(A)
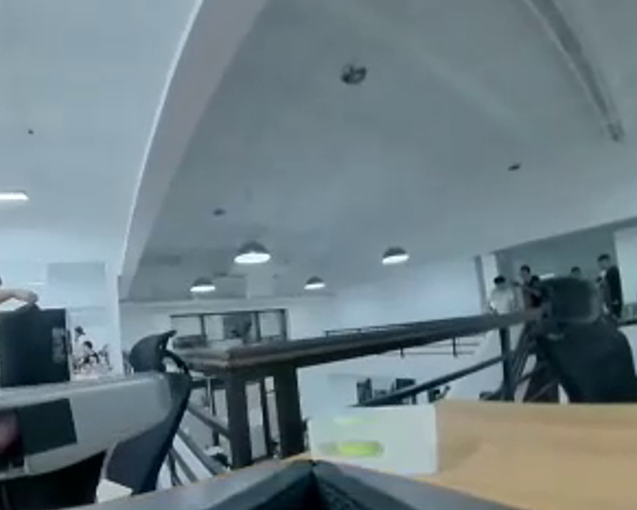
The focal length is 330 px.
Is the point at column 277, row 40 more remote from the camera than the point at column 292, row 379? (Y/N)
Y

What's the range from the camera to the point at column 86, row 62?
That's 2.57 m.

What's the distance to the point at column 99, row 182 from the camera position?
Roughly 4.57 m from the viewpoint.

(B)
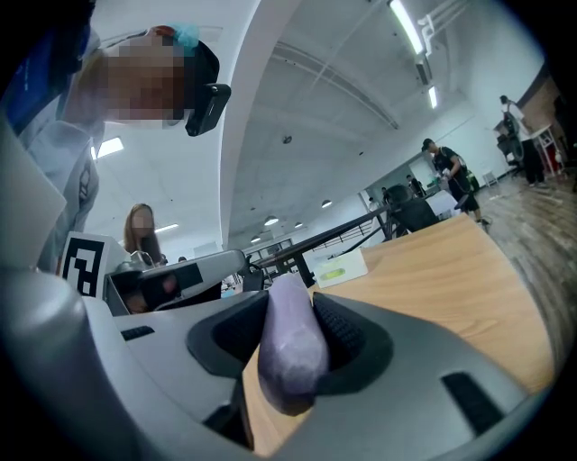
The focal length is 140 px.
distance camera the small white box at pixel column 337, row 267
Its depth is about 0.60 m.

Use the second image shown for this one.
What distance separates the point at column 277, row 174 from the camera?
Maybe 4.44 m.

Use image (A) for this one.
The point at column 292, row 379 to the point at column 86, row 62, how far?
Around 3.50 m, point to point.

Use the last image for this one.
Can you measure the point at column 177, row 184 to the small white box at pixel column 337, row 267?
roughly 4.16 m

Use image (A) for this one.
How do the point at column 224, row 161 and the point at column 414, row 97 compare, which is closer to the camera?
The point at column 414, row 97, by the look of it.

